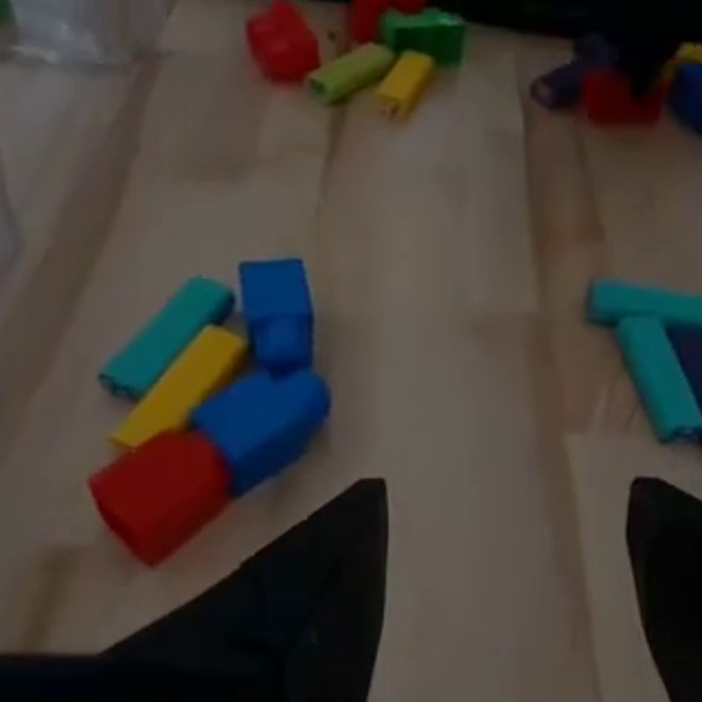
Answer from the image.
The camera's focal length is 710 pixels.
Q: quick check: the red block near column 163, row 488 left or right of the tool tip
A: The red block near column 163, row 488? left.
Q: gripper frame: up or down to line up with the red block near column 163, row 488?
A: It's down.
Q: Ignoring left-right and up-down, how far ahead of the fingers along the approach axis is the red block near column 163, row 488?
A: About 149 millimetres.
